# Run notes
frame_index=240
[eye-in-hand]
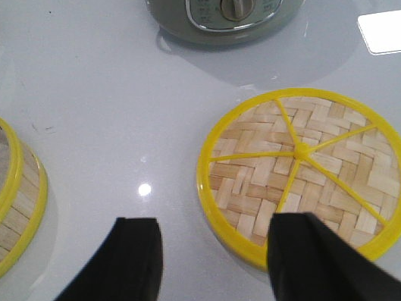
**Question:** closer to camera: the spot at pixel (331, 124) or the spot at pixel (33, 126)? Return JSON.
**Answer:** {"estimate": "spot at pixel (331, 124)"}

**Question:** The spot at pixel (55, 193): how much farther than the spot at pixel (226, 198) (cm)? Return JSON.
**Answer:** {"estimate_cm": 6.2}

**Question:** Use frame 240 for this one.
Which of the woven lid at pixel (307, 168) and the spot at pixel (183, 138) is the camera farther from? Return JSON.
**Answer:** {"estimate": "spot at pixel (183, 138)"}

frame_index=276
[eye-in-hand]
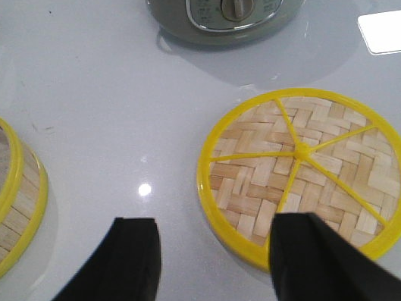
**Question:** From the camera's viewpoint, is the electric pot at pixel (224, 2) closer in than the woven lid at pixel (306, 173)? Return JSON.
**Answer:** {"estimate": false}

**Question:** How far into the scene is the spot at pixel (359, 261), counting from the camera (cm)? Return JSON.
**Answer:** {"estimate_cm": 8.4}

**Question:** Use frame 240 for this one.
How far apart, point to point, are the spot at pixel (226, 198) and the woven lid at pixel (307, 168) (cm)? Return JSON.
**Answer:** {"estimate_cm": 8.6}

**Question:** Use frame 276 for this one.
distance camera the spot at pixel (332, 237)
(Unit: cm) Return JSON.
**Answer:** {"estimate_cm": 9.4}

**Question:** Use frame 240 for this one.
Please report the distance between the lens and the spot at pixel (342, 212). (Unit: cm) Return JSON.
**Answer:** {"estimate_cm": 34.8}

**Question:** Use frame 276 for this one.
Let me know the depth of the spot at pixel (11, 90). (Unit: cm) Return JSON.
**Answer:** {"estimate_cm": 55.1}

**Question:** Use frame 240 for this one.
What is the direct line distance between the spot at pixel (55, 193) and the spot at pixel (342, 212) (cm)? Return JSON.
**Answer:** {"estimate_cm": 31.5}

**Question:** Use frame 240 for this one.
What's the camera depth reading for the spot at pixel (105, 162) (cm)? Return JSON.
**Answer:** {"estimate_cm": 45.6}

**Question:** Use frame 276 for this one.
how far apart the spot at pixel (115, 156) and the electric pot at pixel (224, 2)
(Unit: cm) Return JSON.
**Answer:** {"estimate_cm": 22.9}

